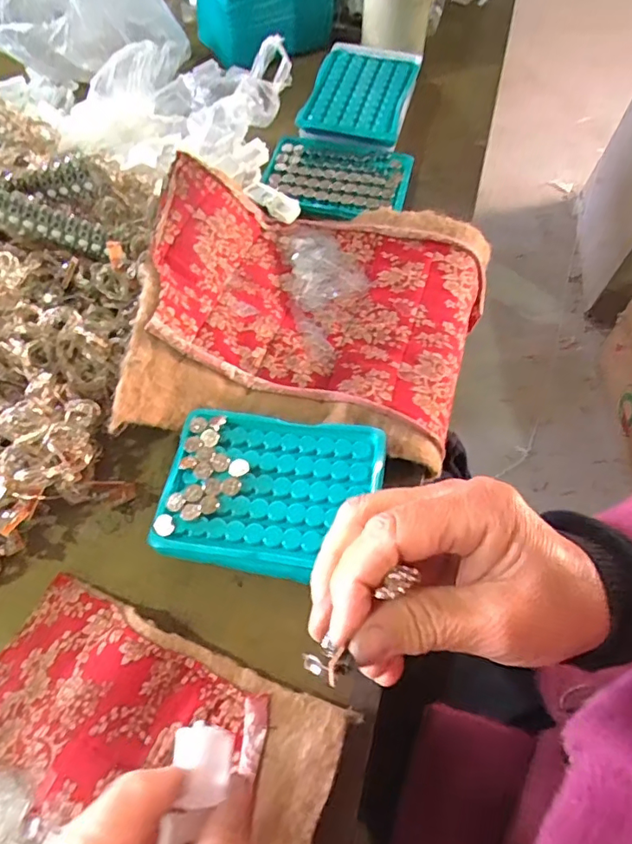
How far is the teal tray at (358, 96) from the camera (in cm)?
52.0
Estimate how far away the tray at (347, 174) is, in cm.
48.8
